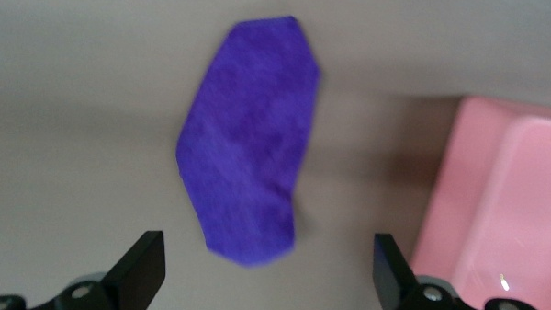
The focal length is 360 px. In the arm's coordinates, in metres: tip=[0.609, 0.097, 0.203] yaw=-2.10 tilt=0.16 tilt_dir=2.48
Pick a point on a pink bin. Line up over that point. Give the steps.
Pink bin: at (505, 231)
Where the gripper would land: (286, 119)
Gap right in the picture ≈ 0.239 m
Gap up in the picture ≈ -0.135 m
Picture right, in the arm's axes = (cos(yaw), sin(yaw)) = (cos(-2.10), sin(-2.10)) = (-0.505, -0.863)
Picture up, in the arm's axes = (-sin(yaw), cos(yaw)) = (0.863, -0.505)
Move = gap right × picture right + gap up × picture up = 0.239 × (-0.505, -0.863) + (-0.135) × (0.863, -0.505) = (-0.237, -0.138) m
New position = tip + move = (0.609, 0.097) + (-0.237, -0.138) = (0.372, -0.041) m
Length of the move = √((-0.237)² + (-0.138)²) = 0.274 m
Lined up before the move (within 0.02 m)? 0.274 ≥ 0.02, so no
